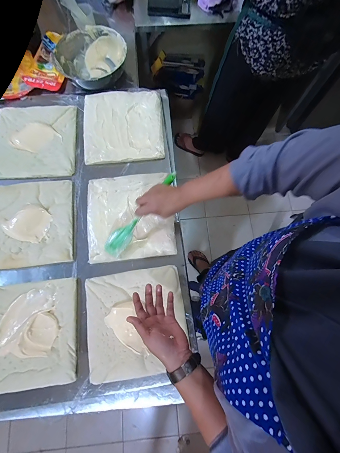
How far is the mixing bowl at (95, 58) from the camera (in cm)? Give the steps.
Opposite edges: (51, 58), (126, 58)
Physical size ≈ 28.6 cm
Size in the image = 126 - 51 = 75 px
Focal length ≈ 210 px
Distance from the camera = focal length * physical size / size in the image = 210 * 28.6 / 75 = 80.1 cm
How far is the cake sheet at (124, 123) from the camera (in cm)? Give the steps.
Opposite edges: (83, 129), (163, 129)
Physical size ≈ 26.3 cm
Size in the image = 163 - 83 = 80 px
Distance from the camera = focal length * physical size / size in the image = 210 * 26.3 / 80 = 69.0 cm
